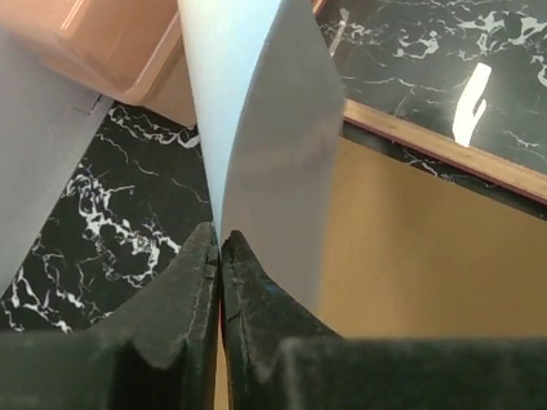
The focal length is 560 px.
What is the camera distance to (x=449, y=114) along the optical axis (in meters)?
0.497

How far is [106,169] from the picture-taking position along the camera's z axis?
711 millimetres

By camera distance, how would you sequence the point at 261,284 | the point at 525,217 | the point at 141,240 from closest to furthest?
the point at 261,284 → the point at 525,217 → the point at 141,240

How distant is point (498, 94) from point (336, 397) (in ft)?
1.629

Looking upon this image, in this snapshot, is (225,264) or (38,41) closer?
(225,264)

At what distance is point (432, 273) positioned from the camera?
46.3cm

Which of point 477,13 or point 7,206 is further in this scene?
point 7,206

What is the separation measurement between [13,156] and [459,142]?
0.540 m

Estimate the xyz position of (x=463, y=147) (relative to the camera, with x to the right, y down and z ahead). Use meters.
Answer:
(0.157, -0.048, 0.473)

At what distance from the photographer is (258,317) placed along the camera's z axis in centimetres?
8.8

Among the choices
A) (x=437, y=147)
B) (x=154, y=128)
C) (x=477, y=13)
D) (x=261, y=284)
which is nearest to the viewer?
(x=261, y=284)

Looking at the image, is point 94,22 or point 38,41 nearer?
point 94,22

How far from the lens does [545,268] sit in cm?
42.4

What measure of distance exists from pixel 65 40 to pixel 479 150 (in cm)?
37.5

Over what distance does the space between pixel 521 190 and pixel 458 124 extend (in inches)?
3.31

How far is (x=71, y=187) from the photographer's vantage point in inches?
28.97

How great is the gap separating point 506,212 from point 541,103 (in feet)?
0.311

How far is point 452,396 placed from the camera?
3.3 centimetres

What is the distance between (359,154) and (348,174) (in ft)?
0.071

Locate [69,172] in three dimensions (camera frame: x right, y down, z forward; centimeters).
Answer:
(-28.2, -4.5, 74.8)

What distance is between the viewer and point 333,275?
505 millimetres

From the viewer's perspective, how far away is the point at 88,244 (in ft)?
2.252

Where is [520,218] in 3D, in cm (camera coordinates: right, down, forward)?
(18.8, 1.0, 44.2)
